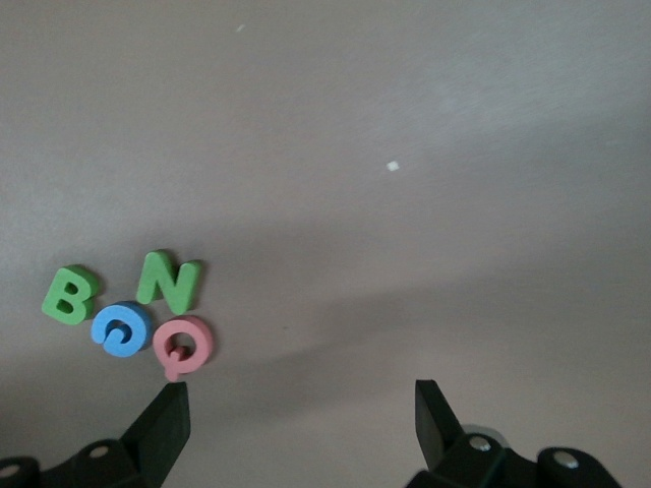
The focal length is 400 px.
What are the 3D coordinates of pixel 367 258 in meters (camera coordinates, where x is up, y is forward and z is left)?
(-0.007, 0.223, -0.022)

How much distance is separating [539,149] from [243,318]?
0.19m

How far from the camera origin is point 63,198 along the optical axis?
0.728 feet

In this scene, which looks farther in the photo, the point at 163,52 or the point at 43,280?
the point at 43,280

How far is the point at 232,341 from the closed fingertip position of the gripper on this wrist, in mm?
83

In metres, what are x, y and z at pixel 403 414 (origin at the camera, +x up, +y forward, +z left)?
(-0.102, 0.237, -0.046)

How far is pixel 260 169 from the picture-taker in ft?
0.71

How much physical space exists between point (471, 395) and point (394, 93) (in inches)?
7.12

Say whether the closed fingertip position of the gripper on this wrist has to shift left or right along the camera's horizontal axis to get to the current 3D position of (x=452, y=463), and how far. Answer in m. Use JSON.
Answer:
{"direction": "right", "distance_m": 0.042}

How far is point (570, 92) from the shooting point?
0.681 feet

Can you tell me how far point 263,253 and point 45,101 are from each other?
146 mm

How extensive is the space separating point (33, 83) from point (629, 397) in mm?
385

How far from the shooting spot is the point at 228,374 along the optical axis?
9.28 inches

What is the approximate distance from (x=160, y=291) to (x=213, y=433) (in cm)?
9.5

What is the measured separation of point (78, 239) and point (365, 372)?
18.4 cm

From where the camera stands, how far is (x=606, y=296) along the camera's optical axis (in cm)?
22.4

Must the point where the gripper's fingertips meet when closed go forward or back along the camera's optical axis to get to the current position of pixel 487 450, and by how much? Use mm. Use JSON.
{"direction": "back", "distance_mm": 63}

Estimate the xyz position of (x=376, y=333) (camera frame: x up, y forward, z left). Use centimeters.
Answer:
(-5.1, 22.9, -2.8)

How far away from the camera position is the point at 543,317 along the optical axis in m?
0.23

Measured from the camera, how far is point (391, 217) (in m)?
0.22

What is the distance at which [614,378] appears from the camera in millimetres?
231

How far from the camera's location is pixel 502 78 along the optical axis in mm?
207

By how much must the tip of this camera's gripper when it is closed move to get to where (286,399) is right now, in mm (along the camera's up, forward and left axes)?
(-33, 74, 14)
